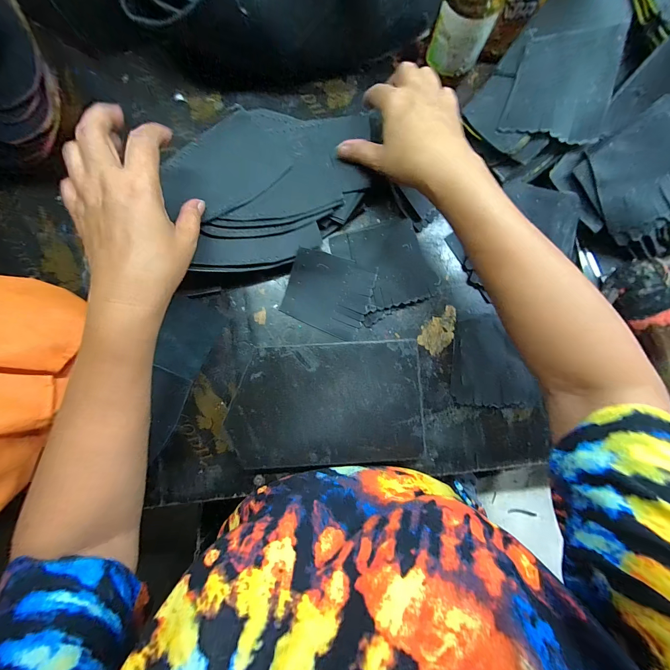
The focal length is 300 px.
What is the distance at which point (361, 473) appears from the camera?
30.3 cm

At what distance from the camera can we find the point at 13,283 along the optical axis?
0.295 m

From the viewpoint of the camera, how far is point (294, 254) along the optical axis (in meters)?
0.328

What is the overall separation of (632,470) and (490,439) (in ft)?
0.559

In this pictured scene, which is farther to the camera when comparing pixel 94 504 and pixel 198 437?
pixel 198 437

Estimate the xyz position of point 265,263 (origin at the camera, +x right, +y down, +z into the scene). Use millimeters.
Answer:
(-77, -79, 325)

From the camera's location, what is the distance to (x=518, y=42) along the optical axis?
30.8 cm

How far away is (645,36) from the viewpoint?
0.913 feet

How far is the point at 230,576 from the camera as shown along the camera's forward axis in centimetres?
19.0

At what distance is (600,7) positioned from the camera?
281 millimetres

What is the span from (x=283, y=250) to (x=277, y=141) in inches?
4.78

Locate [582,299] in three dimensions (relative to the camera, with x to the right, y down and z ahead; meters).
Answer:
(0.185, -0.027, 0.221)

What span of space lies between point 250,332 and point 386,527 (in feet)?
0.784

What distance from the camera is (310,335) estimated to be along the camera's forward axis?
0.348 meters

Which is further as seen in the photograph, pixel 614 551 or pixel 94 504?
pixel 94 504

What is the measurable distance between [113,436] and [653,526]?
353 mm

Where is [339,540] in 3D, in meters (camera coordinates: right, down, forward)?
(0.003, 0.161, 0.231)

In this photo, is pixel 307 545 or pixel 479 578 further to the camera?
pixel 307 545

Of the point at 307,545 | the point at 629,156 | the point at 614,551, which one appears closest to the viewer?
the point at 614,551

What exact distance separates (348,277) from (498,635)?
29.9cm

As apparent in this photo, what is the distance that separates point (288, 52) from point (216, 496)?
1.632 ft

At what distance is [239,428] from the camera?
12.59 inches

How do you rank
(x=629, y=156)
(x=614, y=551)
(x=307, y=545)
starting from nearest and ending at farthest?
1. (x=614, y=551)
2. (x=307, y=545)
3. (x=629, y=156)
